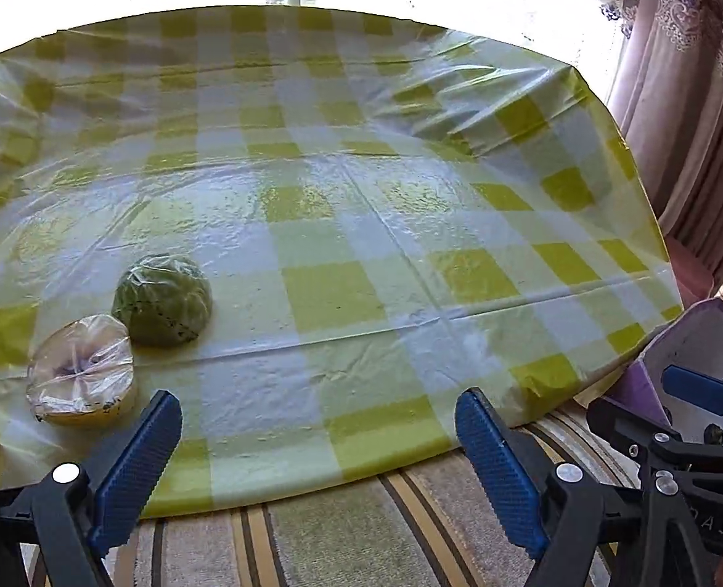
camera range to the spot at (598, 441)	196 mm
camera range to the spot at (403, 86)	519 mm
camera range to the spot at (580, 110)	396 mm
